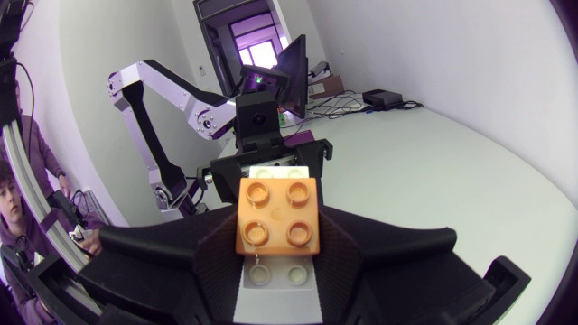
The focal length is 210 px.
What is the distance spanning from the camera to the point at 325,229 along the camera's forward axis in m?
0.07

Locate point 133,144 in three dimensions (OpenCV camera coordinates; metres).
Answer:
(-1.115, -0.054, 1.257)

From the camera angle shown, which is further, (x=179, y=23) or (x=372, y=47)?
(x=179, y=23)

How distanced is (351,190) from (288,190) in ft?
1.33

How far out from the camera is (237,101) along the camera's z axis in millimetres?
221

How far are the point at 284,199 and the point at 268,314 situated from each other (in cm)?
26.5

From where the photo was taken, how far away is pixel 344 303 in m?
0.05

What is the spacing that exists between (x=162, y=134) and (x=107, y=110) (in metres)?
0.69

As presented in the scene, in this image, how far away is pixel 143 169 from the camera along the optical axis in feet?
4.32

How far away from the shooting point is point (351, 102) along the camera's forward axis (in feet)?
3.75

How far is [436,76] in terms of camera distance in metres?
0.60

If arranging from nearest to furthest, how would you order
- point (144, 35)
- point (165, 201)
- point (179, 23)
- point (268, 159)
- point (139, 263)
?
1. point (139, 263)
2. point (268, 159)
3. point (165, 201)
4. point (144, 35)
5. point (179, 23)

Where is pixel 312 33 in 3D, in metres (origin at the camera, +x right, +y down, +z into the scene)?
(0.411, -1.542, 2.348)

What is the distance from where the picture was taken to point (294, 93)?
993mm

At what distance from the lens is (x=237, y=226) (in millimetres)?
82

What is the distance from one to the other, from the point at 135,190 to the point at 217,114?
4.408 feet

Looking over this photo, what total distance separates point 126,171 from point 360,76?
190.9cm

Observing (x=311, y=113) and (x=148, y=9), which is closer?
(x=311, y=113)

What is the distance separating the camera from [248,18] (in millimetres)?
3735

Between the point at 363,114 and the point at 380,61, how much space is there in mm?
444

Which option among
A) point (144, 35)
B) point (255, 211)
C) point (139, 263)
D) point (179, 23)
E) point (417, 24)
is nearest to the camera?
point (139, 263)

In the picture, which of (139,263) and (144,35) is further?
(144,35)

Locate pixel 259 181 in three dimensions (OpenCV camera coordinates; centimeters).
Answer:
(-0.9, 1.3, 8.8)
